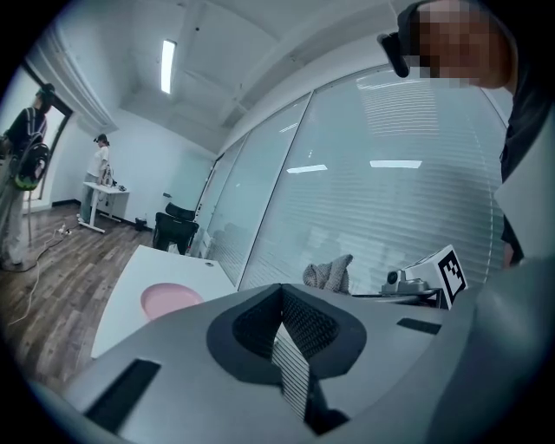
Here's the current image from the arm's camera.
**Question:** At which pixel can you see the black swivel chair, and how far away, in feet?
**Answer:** x=176, y=230, 4.3 feet

